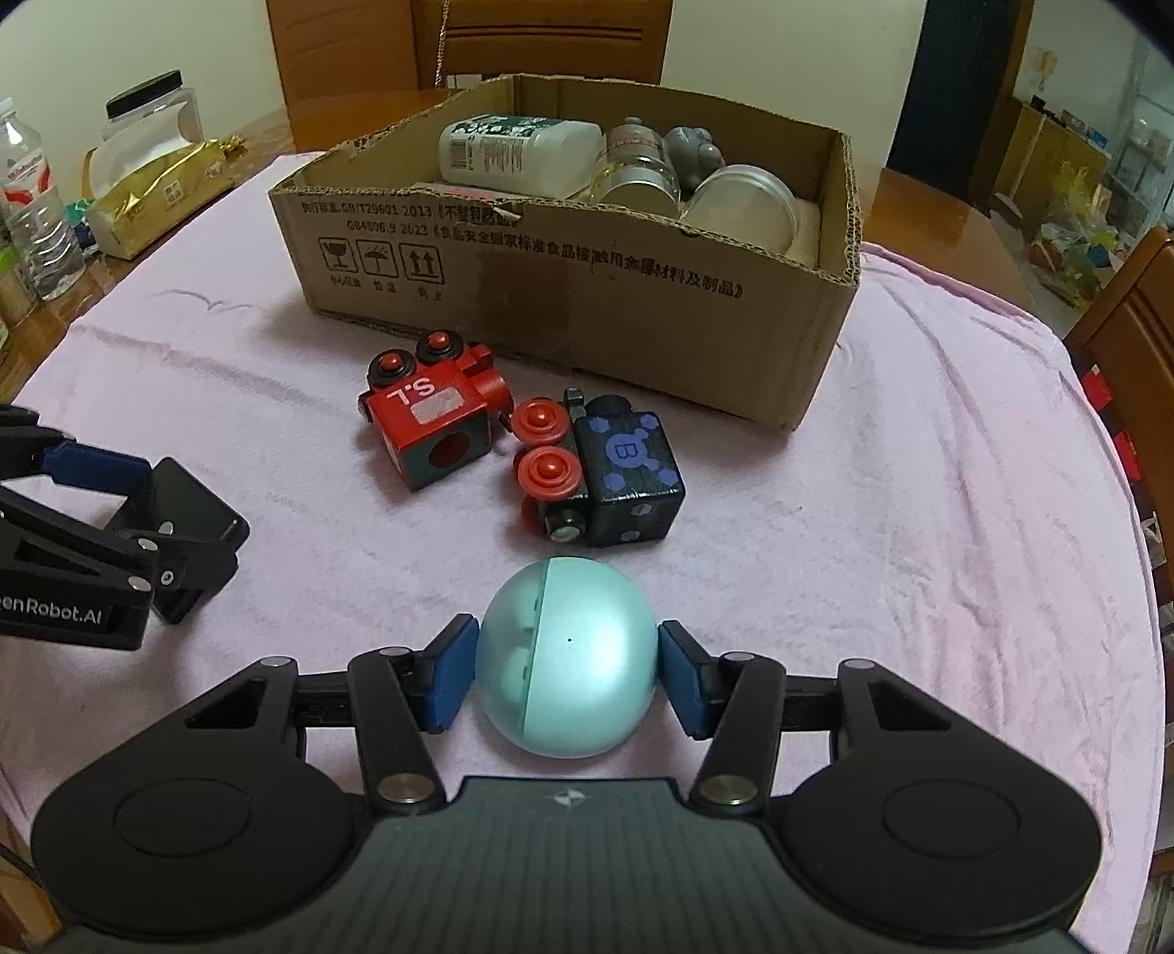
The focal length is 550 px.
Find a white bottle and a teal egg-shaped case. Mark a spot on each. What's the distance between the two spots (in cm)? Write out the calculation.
White bottle: at (513, 150), depth: about 26.0 cm
Teal egg-shaped case: at (566, 657), depth: about 12.4 cm
Gap across the image: about 23.7 cm
Depth gap = 26.0 - 12.4 = 13.6 cm
Straight-line distance = sqrt(gap across the image^2 + depth gap^2) = sqrt(23.7^2 + 13.6^2) = 27.3 cm
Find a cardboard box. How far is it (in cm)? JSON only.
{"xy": [573, 293], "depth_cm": 19.2}
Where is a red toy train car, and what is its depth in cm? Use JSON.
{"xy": [430, 430], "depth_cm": 17.8}
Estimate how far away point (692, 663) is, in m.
0.109
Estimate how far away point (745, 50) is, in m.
1.323
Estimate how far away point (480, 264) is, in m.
0.196
